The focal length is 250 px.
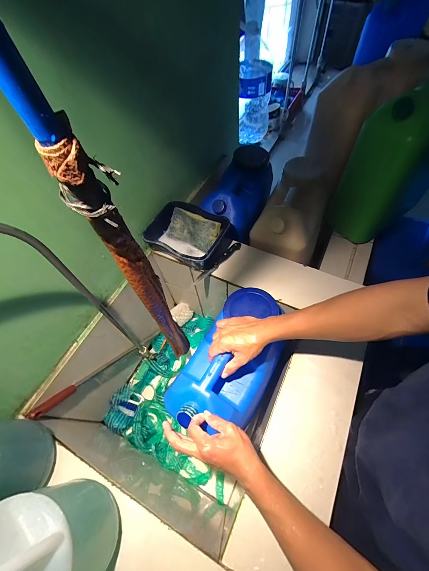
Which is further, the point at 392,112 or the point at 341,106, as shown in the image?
the point at 341,106

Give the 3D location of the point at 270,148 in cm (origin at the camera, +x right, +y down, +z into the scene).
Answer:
(30.3, -73.8, 135.8)

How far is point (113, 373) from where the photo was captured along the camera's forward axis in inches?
35.15

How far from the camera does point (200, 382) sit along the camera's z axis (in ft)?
1.611

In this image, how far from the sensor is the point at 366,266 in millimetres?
861

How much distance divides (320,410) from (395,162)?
67.3cm

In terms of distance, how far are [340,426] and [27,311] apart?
0.644m

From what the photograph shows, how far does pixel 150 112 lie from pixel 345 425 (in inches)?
33.82

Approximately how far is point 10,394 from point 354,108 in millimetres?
1189

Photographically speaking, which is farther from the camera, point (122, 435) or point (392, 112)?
point (122, 435)

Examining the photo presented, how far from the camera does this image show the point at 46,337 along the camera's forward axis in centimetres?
54.6

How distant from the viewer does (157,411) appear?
848 millimetres

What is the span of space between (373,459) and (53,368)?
0.638 m

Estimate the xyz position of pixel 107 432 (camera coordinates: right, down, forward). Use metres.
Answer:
(-0.344, 0.472, 0.806)

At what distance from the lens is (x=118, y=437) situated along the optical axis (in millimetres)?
807

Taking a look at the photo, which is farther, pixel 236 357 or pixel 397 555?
pixel 236 357

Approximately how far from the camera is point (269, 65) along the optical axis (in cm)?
103.3

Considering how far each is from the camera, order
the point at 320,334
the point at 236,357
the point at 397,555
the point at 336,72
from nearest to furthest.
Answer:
the point at 397,555 → the point at 320,334 → the point at 236,357 → the point at 336,72

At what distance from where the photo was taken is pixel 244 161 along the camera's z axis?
82.0 cm

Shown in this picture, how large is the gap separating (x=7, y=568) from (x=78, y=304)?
42.2cm

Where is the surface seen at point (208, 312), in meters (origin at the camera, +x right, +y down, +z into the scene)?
(-0.024, 0.106, 0.978)

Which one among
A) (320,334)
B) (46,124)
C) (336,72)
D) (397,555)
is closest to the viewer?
(46,124)

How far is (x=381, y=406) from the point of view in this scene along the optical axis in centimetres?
37.5
